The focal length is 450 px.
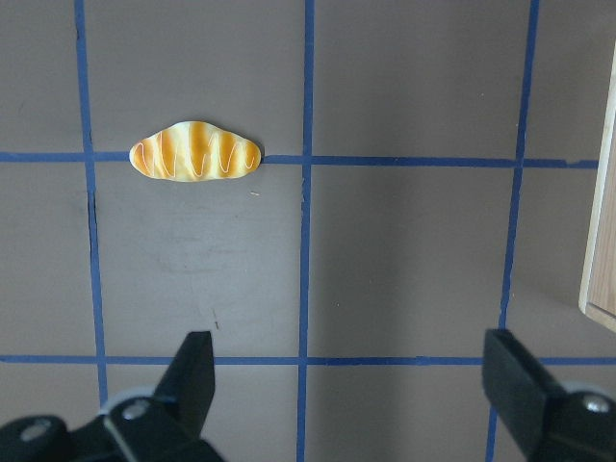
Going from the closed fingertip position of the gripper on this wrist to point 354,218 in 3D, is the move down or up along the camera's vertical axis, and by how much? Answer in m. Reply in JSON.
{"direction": "up", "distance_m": 0.050}

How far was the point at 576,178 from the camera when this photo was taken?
498mm

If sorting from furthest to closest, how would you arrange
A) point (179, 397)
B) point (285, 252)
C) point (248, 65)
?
point (285, 252) > point (248, 65) > point (179, 397)

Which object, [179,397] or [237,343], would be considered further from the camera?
[237,343]

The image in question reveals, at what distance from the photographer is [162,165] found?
45.6 centimetres

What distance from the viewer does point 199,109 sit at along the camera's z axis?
0.47m

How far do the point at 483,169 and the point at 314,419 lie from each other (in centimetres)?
35.0

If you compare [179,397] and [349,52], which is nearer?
[179,397]

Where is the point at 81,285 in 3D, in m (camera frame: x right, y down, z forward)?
(-0.263, 0.063, 0.503)

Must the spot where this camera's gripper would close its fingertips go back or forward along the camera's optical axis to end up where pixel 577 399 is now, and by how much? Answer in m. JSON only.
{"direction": "back", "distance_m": 0.058}

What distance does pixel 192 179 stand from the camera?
18.32 inches

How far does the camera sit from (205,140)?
1.498 feet

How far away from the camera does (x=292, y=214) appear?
496 mm

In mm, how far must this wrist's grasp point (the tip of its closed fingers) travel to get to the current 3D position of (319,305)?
359

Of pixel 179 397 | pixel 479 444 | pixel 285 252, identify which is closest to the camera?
pixel 179 397

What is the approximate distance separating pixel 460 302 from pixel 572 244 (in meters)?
0.14

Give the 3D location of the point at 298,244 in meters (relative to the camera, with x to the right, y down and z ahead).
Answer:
(-0.019, 0.017, 0.502)

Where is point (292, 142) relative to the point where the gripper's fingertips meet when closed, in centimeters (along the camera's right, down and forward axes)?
(-3.7, -13.1, 32.3)

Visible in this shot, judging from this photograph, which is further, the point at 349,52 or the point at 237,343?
the point at 237,343

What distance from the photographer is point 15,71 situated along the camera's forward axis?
46.3 centimetres

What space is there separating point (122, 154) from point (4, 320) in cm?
23.7

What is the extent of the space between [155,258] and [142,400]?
42.2cm

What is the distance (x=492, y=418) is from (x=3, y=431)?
1.850 feet

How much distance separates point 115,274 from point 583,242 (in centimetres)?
52.9

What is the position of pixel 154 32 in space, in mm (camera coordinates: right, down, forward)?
(-165, -202, 460)

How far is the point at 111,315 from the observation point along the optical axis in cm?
51.0

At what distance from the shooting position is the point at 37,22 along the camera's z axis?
1.494ft
